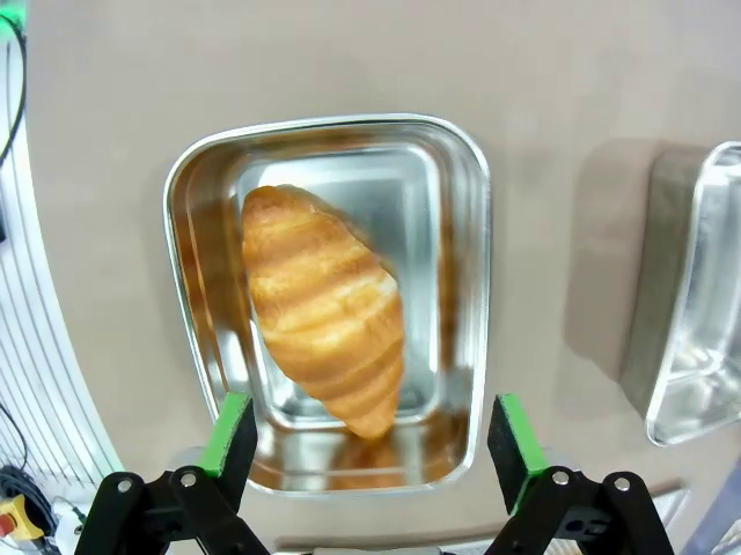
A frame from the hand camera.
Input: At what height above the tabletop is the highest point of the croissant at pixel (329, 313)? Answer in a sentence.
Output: It reaches 48 millimetres.
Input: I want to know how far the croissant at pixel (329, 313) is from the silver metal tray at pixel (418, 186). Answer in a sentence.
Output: The distance is about 76 millimetres.
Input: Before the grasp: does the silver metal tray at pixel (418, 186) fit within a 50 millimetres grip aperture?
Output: No
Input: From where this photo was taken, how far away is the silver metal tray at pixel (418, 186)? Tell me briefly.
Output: Looks like 199 millimetres.
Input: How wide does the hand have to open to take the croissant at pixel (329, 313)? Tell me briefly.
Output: 67 millimetres, roughly.
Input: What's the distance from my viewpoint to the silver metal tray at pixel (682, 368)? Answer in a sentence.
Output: The silver metal tray at pixel (682, 368) sits about 243 millimetres away.
